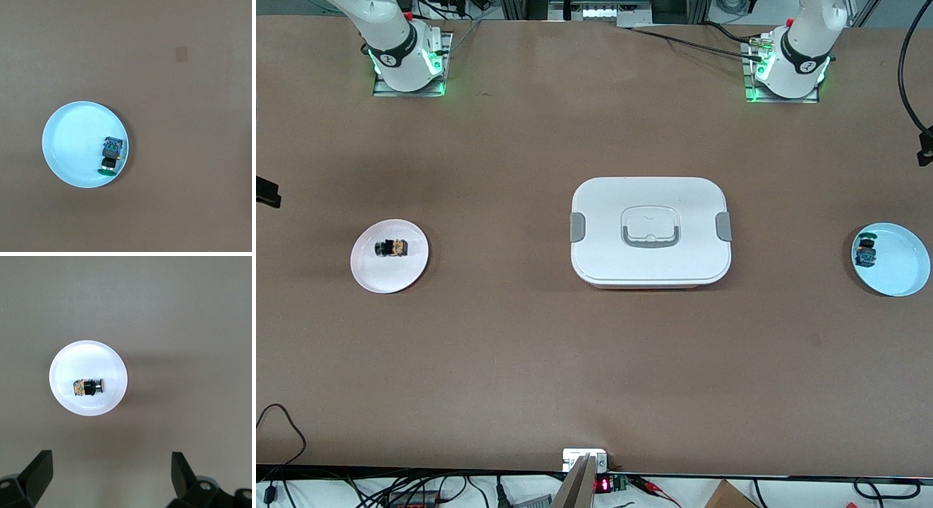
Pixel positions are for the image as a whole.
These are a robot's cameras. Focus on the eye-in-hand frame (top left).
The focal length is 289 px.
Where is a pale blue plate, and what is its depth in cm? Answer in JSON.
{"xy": [70, 146], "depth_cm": 61.8}
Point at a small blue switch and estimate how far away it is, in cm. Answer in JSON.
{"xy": [110, 156], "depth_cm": 59.1}
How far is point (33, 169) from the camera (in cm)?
63.3
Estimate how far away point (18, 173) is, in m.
0.636
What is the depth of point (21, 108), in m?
0.612
